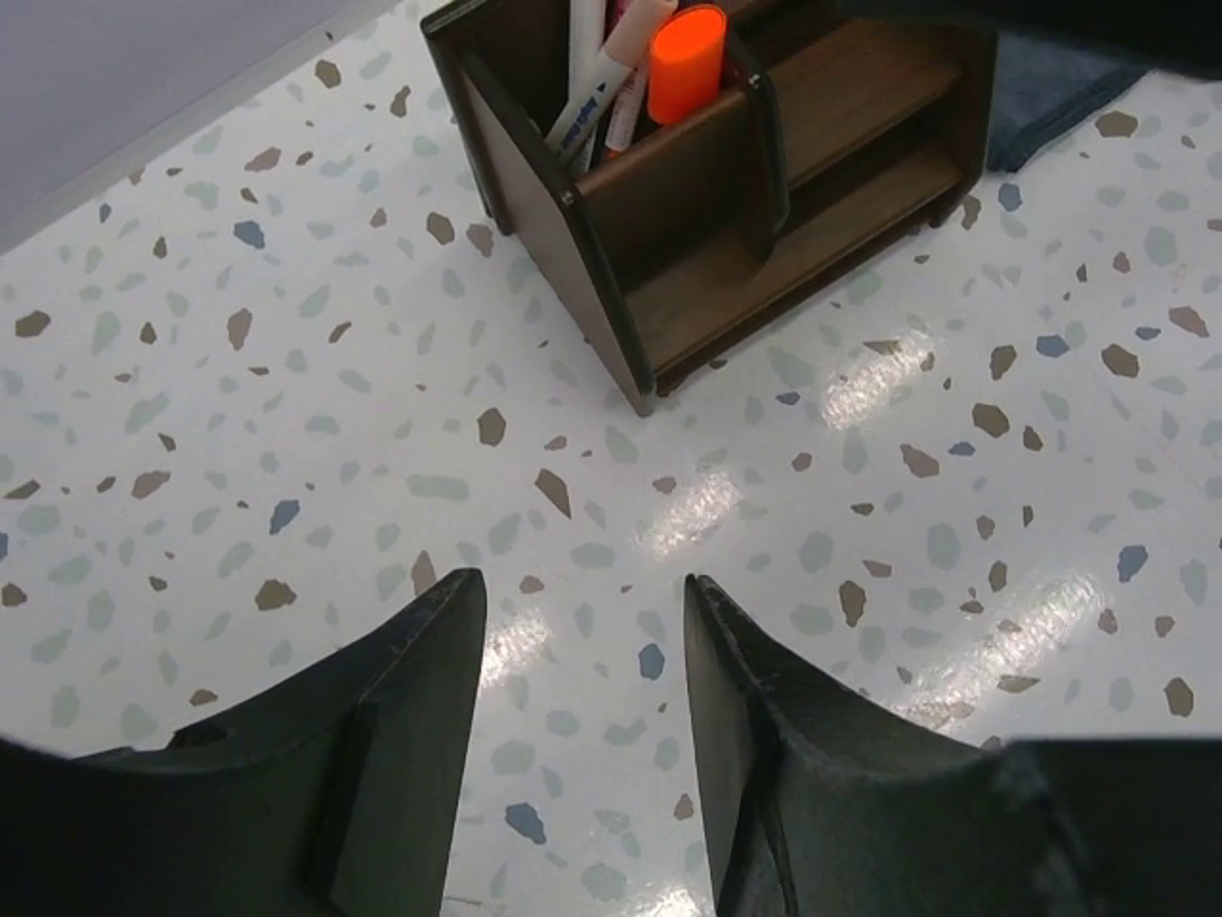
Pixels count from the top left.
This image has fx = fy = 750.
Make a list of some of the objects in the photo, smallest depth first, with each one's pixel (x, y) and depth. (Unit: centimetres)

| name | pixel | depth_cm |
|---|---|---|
| orange cylinder | [686, 54] | 23.2 |
| white marker pen | [627, 44] | 24.2 |
| white marker pen | [621, 130] | 28.2 |
| brown wooden desk organizer | [827, 138] | 29.4 |

